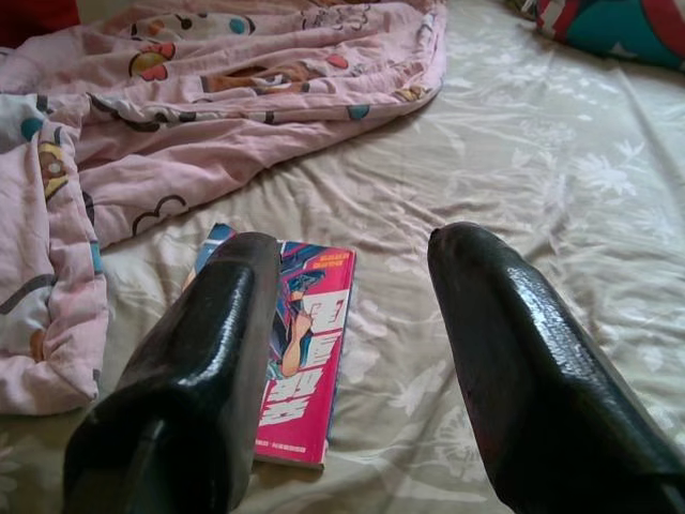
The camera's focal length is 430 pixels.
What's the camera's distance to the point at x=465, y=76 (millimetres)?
About 795 millimetres from the camera.

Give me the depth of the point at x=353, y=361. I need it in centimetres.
About 35.7 centimetres.

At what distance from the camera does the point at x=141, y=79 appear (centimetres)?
The point at x=141, y=79 sits about 62.5 centimetres away.

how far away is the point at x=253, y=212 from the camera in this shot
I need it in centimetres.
Looks like 48.7 centimetres.

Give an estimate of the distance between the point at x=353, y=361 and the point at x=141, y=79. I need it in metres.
Approximately 0.533 metres.

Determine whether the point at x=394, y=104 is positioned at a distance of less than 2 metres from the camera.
yes

